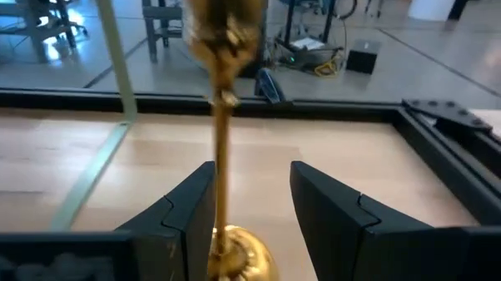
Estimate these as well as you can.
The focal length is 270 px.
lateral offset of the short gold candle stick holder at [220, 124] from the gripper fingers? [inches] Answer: left 0.6 inches
